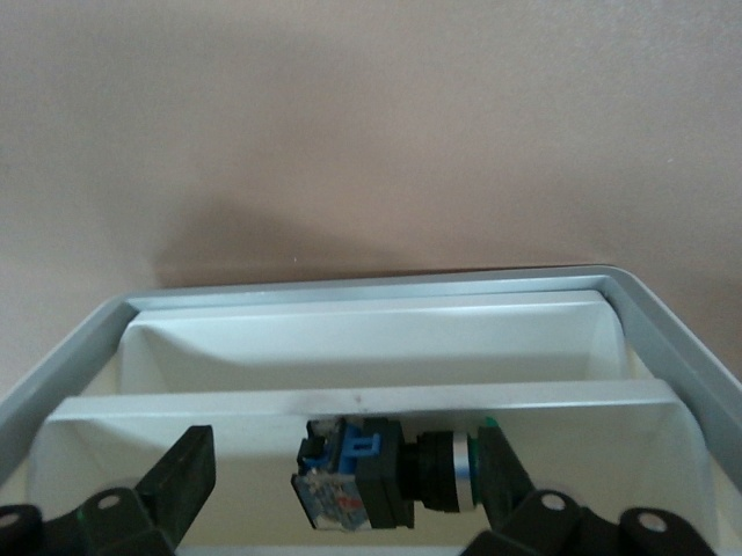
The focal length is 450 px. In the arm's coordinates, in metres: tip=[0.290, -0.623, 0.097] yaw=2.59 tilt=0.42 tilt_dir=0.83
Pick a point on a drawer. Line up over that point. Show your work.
Drawer: pixel (371, 348)
Spot straight below the gripper: (346, 452)
Gap right in the image ≈ 0.002 m
Gap up in the image ≈ -0.015 m (measured in the arm's xy plane; from this camera angle, the point appears above the landing spot)
Image right, in the arm's axes = (cos(yaw), sin(yaw)) = (cos(2.59), sin(2.59)) = (-0.852, 0.524)
Image up, in the arm's axes = (-sin(yaw), cos(yaw)) = (-0.524, -0.852)
Move = gap right * image right + gap up * image up = 0.002 * (-0.852, 0.524) + (-0.015) * (-0.524, -0.852) = (0.006, 0.014) m
Goal = tip + move = (0.290, -0.623) + (0.006, 0.014) = (0.296, -0.609) m
Distance to move = sqrt(0.006^2 + 0.014^2) = 0.015 m
Already lined up (within 0.02 m)? 0.015 < 0.02, so yes
